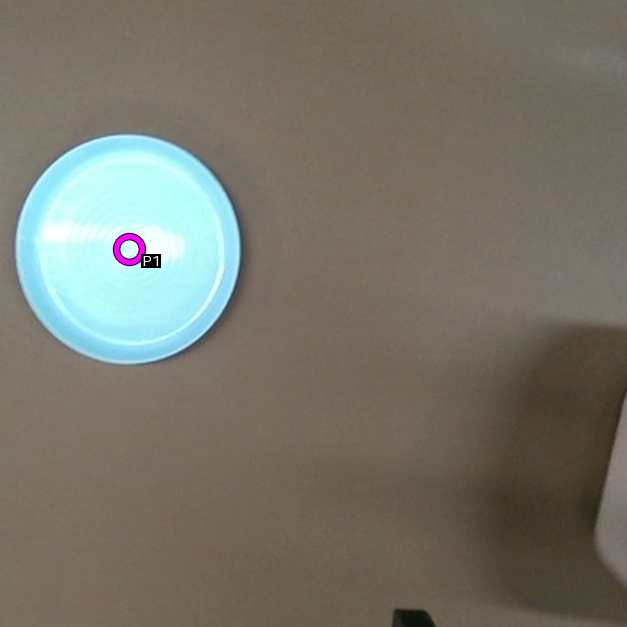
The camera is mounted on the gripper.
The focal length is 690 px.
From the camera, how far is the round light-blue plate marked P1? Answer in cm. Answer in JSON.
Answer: {"estimate_cm": 57.4}
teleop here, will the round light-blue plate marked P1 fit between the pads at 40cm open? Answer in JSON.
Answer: {"estimate": true}
